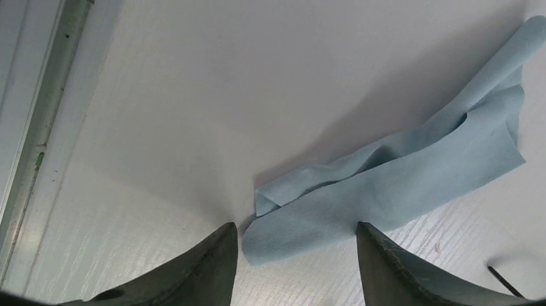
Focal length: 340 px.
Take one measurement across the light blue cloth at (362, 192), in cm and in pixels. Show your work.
Physical size ≈ 14.7 cm
Endpoints: (251, 262), (523, 92)
Size in the image = √((523 - 251)² + (262 - 92)²) = 321 px
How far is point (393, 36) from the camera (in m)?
0.132
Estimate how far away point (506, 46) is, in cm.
13.6
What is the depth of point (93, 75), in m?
0.118
